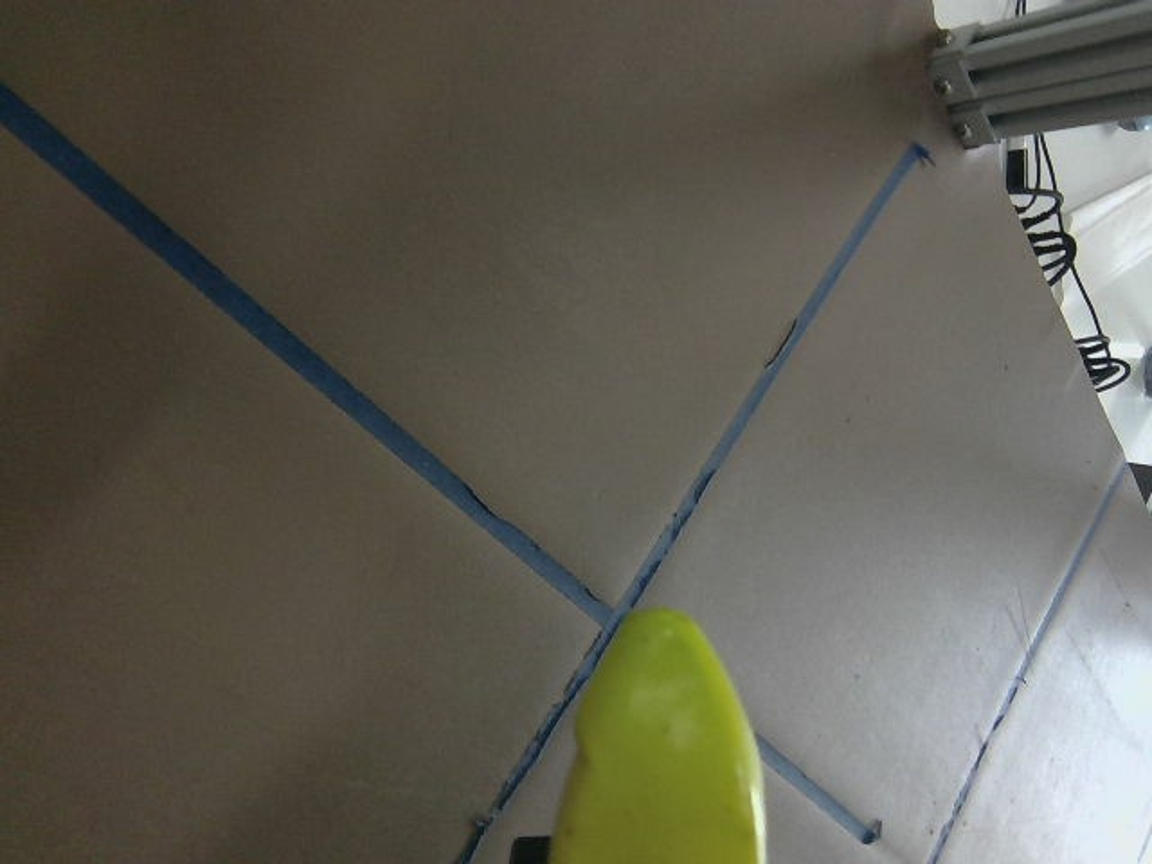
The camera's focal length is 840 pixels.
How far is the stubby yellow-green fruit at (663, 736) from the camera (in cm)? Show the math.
True size ~ 3.6 cm
Endpoints: (576, 736), (753, 736)
Apparent size = 753 - 576 = 177 px
Depth = focal length * true size / apparent size = 840 * 3.6 / 177 = 17.1 cm
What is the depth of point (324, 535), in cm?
33.0
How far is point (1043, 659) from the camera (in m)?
0.691
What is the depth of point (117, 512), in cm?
28.7
